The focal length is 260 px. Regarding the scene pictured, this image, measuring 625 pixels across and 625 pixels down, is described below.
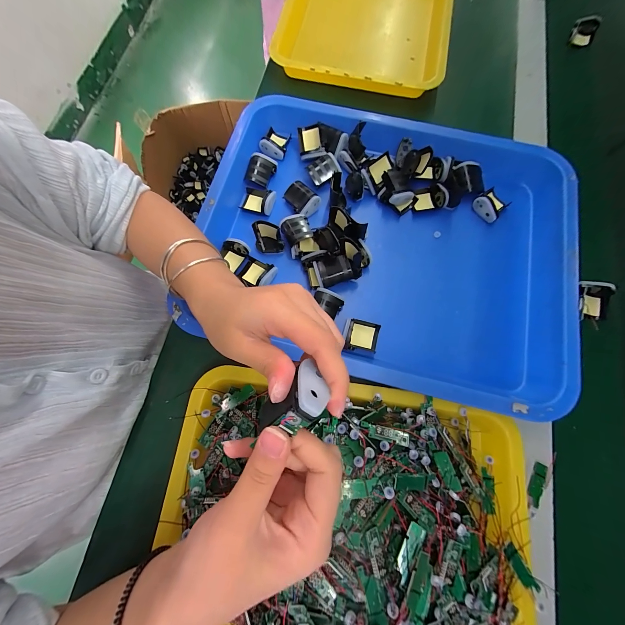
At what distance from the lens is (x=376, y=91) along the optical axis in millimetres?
401

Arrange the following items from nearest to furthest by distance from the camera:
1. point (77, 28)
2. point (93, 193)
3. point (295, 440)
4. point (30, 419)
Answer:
1. point (295, 440)
2. point (30, 419)
3. point (93, 193)
4. point (77, 28)

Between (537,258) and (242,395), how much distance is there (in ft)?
1.28

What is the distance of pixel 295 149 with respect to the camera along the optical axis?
38.3cm

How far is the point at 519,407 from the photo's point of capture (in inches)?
10.01

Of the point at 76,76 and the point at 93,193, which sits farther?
the point at 76,76

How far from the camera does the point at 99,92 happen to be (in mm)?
1304

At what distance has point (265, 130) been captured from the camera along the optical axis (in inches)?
14.91

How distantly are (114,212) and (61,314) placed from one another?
0.342 ft

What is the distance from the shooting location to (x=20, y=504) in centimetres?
16.8

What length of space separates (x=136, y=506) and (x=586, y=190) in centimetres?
131.5

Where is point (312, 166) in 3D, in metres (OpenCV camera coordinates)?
(0.000, -0.192, 0.348)

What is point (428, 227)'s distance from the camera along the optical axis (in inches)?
13.78

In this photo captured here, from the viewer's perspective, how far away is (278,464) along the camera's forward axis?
130 mm

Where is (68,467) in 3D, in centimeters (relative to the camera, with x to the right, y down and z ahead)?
(-18.1, 11.5, 19.5)

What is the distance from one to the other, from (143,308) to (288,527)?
250 mm

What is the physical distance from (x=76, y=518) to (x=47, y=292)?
230mm

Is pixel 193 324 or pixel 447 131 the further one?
pixel 447 131

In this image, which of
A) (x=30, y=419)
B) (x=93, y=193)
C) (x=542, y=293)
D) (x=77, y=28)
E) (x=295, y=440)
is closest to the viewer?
(x=295, y=440)

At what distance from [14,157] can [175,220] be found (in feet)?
0.36

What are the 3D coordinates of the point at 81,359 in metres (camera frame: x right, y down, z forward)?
(-0.177, 0.036, 0.202)

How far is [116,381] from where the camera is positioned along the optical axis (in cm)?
22.3
